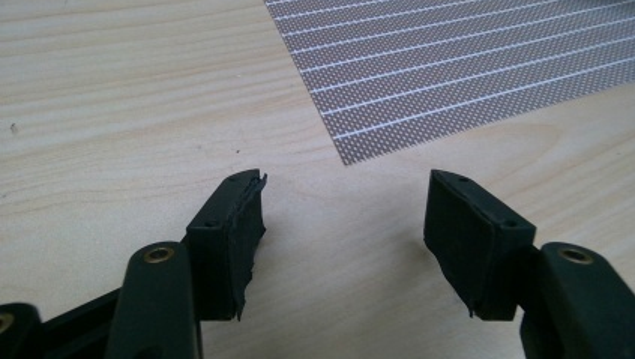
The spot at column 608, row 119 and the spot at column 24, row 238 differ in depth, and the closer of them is the spot at column 24, row 238.
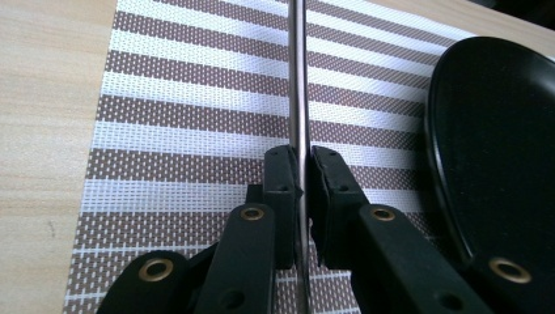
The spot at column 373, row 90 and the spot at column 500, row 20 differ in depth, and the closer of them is the spot at column 373, row 90.
